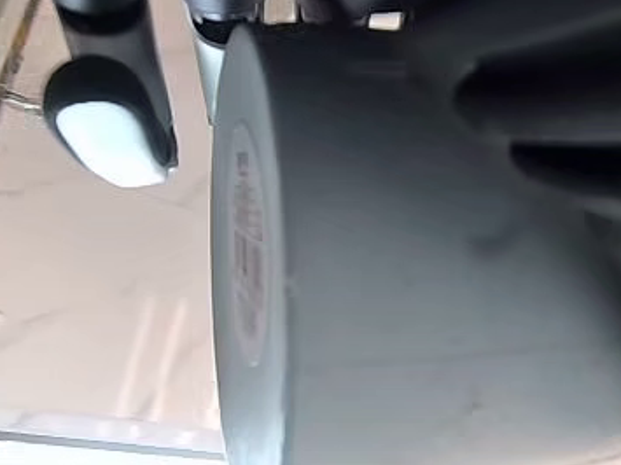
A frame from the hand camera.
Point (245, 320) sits 4 in from the camera.
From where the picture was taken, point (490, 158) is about 3 in away.
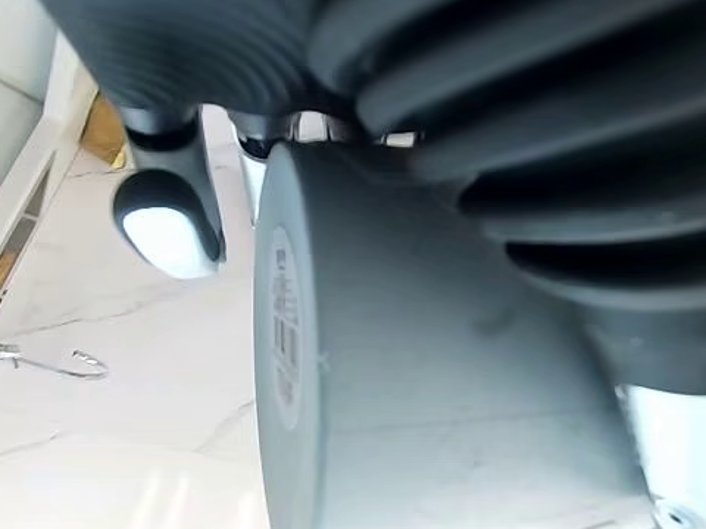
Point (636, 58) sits 2 in from the camera.
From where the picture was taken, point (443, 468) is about 3 in away.
